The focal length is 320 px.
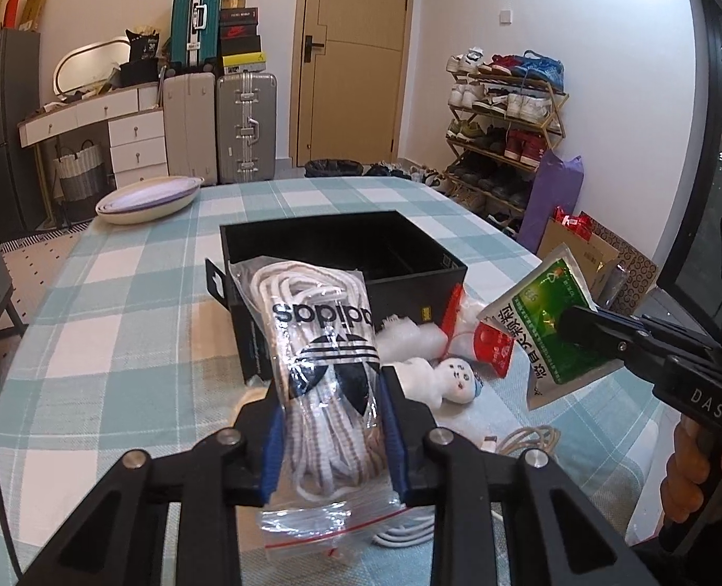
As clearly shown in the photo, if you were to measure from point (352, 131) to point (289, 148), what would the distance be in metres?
0.53

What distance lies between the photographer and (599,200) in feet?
3.80

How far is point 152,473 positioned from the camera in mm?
57

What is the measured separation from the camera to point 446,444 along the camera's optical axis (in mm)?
74

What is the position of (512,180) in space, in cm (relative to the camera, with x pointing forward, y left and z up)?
(150.9, -82.0, 59.6)

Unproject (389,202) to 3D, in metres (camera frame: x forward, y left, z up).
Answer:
(0.576, -0.054, 0.168)

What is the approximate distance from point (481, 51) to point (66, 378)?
2031 millimetres

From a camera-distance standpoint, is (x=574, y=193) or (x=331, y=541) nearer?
(x=331, y=541)

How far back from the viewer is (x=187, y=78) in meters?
1.26

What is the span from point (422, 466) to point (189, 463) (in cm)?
5.7

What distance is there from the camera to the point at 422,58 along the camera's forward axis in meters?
2.02

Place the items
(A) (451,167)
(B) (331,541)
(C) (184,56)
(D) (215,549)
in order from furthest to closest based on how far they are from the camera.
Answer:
1. (A) (451,167)
2. (C) (184,56)
3. (B) (331,541)
4. (D) (215,549)

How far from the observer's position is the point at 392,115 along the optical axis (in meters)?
2.37

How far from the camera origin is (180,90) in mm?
1284

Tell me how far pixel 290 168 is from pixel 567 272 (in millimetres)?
2412

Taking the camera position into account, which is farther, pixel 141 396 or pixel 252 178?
pixel 252 178

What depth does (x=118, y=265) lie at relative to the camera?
0.32m
